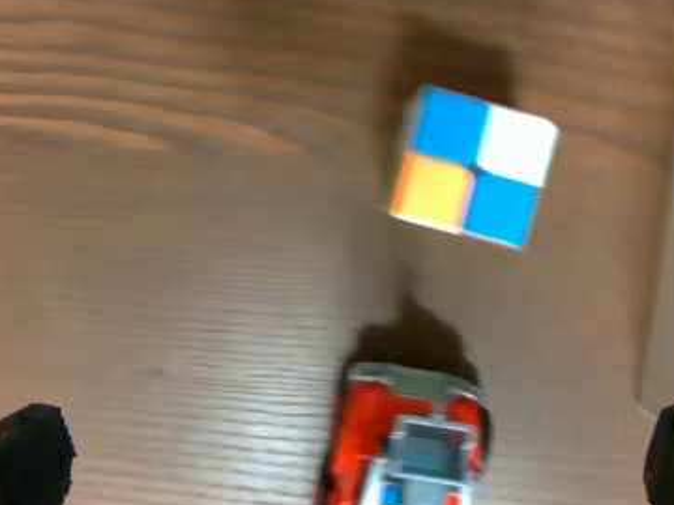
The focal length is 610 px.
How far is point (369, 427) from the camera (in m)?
0.235
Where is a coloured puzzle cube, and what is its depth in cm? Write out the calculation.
Pixel: (478, 148)
Edges: (403, 149), (542, 187)
Size in pixels = √((542 − 403)² + (187 − 149)²) = 144 px
Real size ≈ 5.4 cm
Distance = focal length × real size ÷ size in pixels = 610 × 5.4 ÷ 144 = 22.9 cm
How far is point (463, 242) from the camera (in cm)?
27.9
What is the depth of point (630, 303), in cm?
28.2
